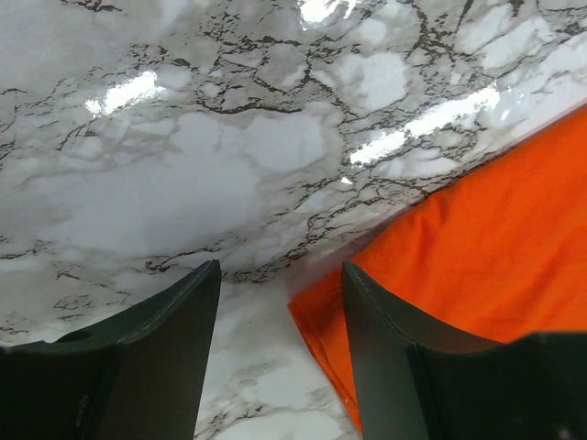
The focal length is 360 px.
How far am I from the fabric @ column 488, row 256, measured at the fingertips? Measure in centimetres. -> It's 11.0 cm.
